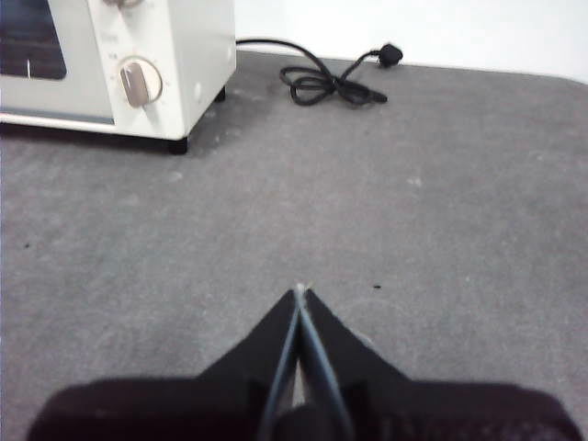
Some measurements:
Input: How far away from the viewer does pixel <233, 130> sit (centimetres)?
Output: 45.9 cm
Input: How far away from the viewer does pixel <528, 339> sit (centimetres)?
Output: 25.6 cm
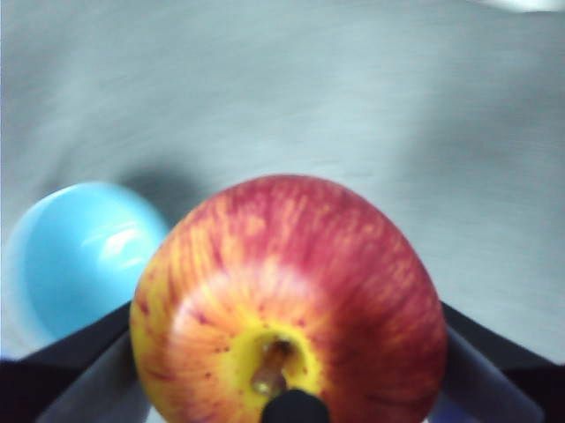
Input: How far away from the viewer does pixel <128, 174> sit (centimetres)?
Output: 32.7 cm
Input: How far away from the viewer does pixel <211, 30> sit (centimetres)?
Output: 31.2 cm
